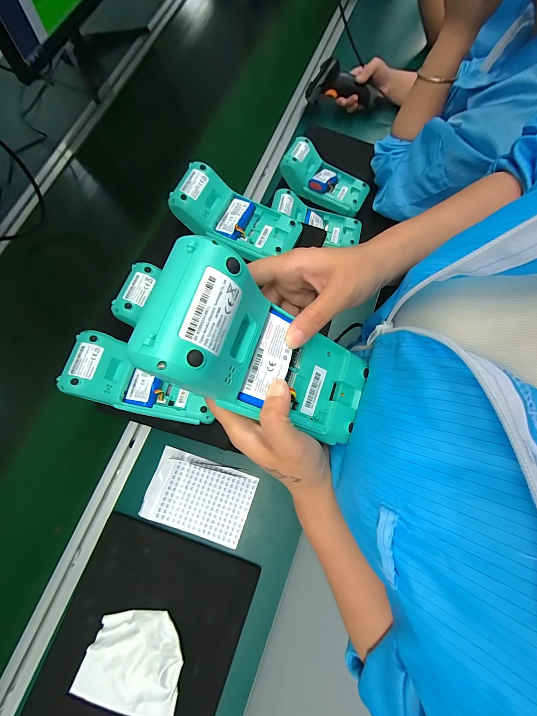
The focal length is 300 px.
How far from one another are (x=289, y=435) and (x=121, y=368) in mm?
266

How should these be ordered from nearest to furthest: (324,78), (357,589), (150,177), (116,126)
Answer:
(357,589) < (324,78) < (116,126) < (150,177)

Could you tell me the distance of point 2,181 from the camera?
690 mm

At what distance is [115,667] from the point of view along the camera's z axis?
1.308ft

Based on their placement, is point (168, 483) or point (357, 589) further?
point (168, 483)

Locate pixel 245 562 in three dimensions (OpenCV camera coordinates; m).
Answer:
(-0.032, 0.318, 0.445)

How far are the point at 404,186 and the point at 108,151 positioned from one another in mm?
896

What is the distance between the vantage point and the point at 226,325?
0.531 ft

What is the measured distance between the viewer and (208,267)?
0.16 m

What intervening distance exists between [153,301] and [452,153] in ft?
1.63

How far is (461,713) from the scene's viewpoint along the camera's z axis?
12.0cm

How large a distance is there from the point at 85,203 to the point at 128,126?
40.1cm

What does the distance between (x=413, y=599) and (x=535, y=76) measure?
0.55m

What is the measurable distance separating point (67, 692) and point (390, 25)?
152.5 cm

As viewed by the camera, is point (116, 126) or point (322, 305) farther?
point (116, 126)

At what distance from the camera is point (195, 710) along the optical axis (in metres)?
0.38

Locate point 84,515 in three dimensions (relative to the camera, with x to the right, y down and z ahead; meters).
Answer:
(-0.300, 0.267, 0.508)

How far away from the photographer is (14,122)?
70.1 centimetres

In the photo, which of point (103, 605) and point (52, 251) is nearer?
point (103, 605)

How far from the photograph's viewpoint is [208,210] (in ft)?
1.43

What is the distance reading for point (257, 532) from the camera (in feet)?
1.52

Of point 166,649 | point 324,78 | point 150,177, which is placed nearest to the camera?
point 166,649

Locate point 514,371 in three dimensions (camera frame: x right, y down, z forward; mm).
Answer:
(124, 8, 139)
